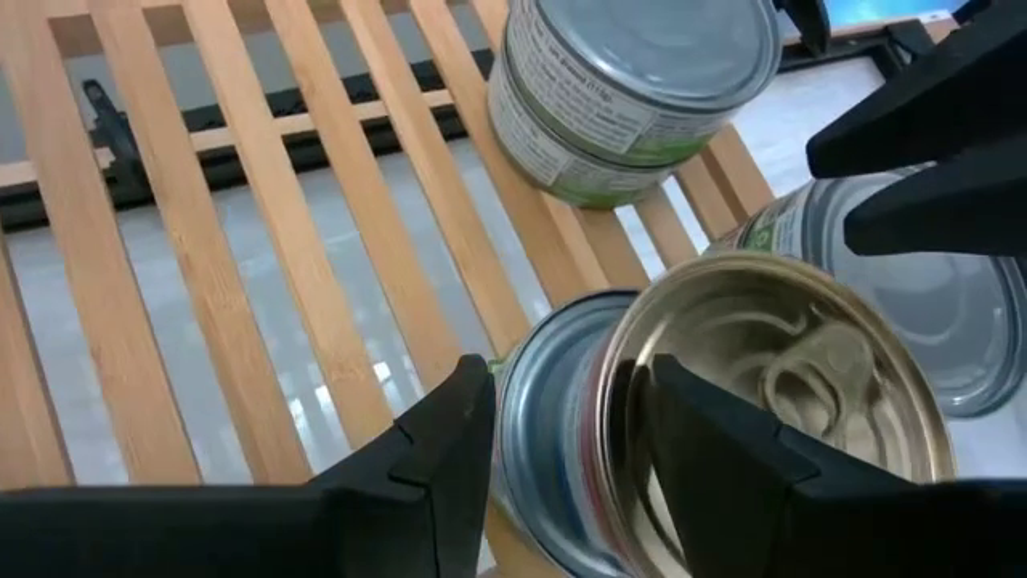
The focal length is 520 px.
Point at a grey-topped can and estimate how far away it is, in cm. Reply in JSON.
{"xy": [639, 71], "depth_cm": 14.7}
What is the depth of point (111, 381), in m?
0.146
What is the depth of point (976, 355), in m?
0.154
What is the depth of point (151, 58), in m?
0.178
